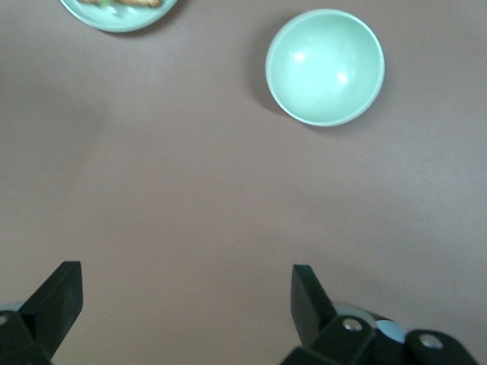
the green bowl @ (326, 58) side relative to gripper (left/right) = right
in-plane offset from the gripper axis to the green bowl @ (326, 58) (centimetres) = right: 16 and up: 15
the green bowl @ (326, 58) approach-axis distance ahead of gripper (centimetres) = 31
